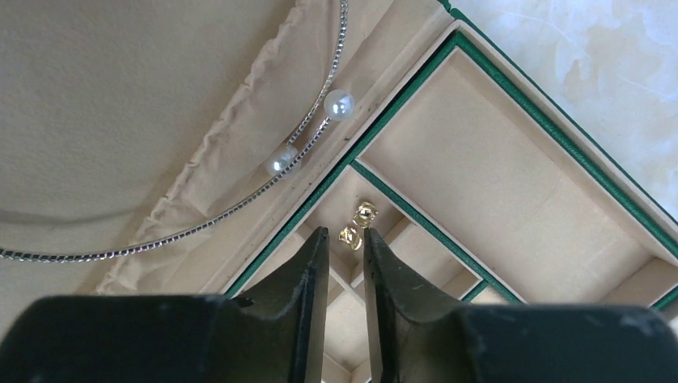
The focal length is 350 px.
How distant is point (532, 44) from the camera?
0.19 metres

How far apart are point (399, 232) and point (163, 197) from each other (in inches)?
3.96

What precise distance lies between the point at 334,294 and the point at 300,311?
0.306 feet

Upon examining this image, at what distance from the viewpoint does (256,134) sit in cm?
12.0

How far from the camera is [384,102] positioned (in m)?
0.14

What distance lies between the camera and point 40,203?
8.3 cm

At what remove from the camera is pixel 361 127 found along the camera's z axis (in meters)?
0.15

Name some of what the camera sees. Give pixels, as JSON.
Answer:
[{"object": "thin silvery hoop", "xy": [239, 204]}]

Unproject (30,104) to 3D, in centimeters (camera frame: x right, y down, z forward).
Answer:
(-5.6, -1.6, 6.4)

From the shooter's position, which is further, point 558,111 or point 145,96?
point 558,111

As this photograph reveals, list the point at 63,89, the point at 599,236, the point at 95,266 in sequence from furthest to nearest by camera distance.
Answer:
the point at 599,236 → the point at 95,266 → the point at 63,89

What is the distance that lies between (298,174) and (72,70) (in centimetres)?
9.5

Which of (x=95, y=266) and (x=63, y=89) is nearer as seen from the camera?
(x=63, y=89)

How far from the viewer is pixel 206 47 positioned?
3.34 inches

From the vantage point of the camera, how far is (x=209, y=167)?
115mm

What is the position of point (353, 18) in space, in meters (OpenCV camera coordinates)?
(0.005, -0.061, 0.122)

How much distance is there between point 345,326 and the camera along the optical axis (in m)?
0.19

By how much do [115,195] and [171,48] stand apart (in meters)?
0.05
